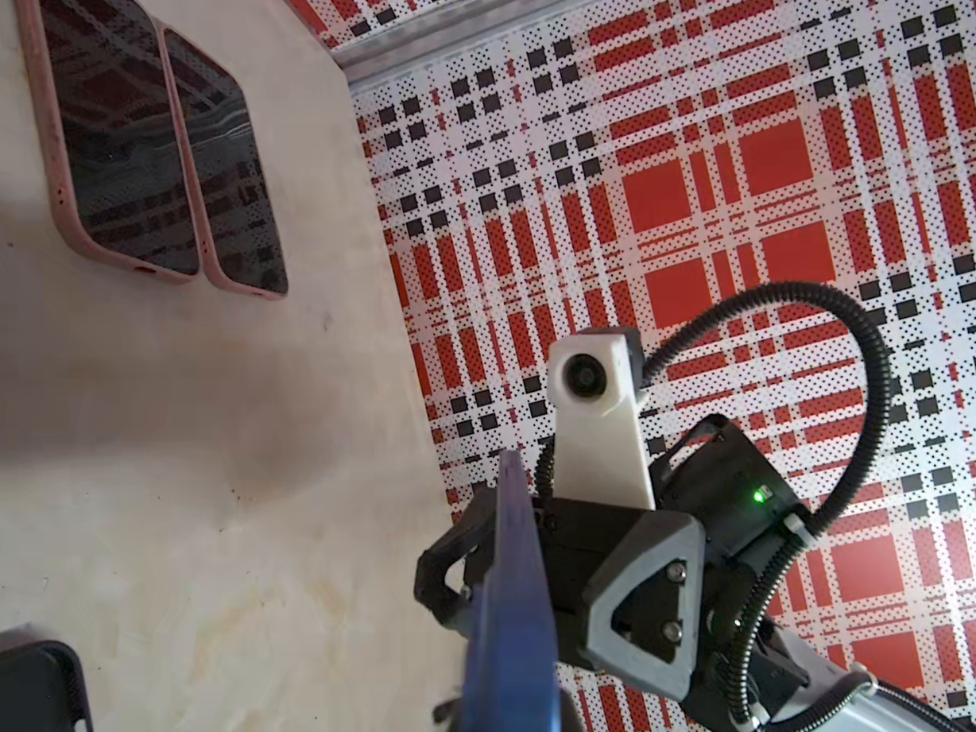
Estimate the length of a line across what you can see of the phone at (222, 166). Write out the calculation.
Real span ≈ 14.9 cm
Edge pixels: (197, 47), (250, 293)
Span in the image = √((250 - 197)² + (293 - 47)²) = 252 px
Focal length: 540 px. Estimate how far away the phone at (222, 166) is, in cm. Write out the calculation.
Depth = focal length × real span / span in the image = 540 × 14.9 / 252 = 31.9 cm
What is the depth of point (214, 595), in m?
0.269
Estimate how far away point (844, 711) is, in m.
0.328
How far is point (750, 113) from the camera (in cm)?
63.2
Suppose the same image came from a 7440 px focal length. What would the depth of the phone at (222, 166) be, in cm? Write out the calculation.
Depth = focal length × real span / span in the image = 7440 × 14.9 / 252 = 439.9 cm
